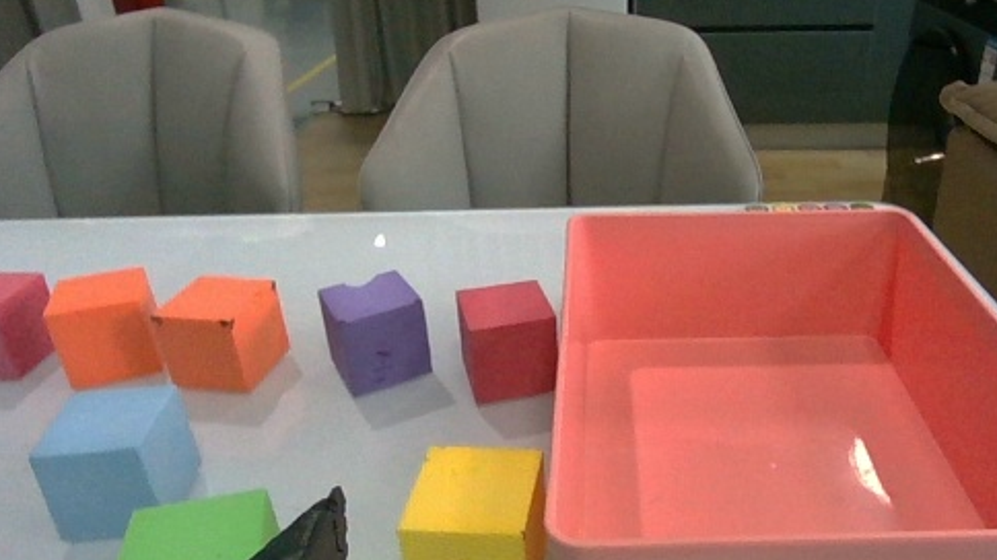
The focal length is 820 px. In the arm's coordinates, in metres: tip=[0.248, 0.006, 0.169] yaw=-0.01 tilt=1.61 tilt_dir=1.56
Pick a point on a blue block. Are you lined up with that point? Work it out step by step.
Blue block: at (112, 462)
Where the gripper would land, going straight down: below the image
Gap right in the image ~ -0.266 m
Gap up in the image ~ 0.268 m
Image right, in the arm's axes = (cos(yaw), sin(yaw)) = (cos(-0.01), sin(-0.01)) = (1.000, -0.010)
Image up, in the arm's axes = (-sin(yaw), cos(yaw)) = (0.010, 1.000)
Move = gap right * image right + gap up * image up = -0.266 * (1.000, -0.010) + 0.268 * (0.010, 1.000) = (-0.263, 0.271) m
Target = tip + move = (0.248, 0.006) + (-0.263, 0.271) = (-0.015, 0.277) m
Distance to move = sqrt((-0.263)**2 + 0.271**2) = 0.378 m
Lined up (within 0.02 m)? 0.378 >= 0.02, so no
